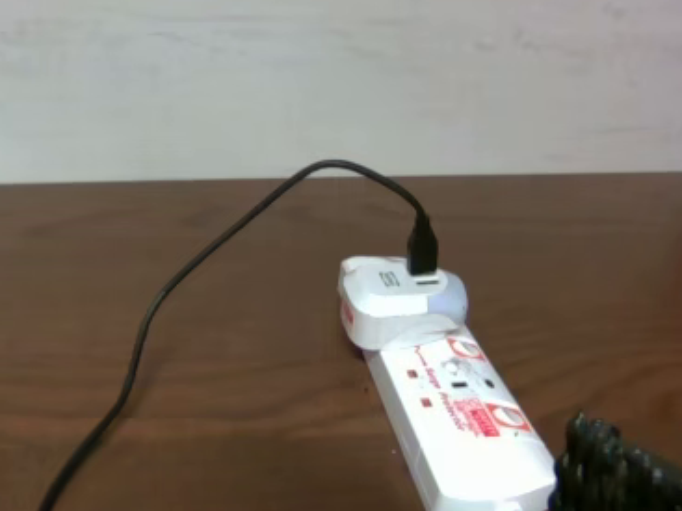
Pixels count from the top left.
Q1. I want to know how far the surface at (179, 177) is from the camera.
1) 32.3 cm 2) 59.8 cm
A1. 2) 59.8 cm

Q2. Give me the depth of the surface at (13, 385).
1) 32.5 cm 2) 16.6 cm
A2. 1) 32.5 cm

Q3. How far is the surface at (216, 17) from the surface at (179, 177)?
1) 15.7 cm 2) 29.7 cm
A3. 1) 15.7 cm

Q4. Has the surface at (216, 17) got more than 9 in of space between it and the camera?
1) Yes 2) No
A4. 1) Yes

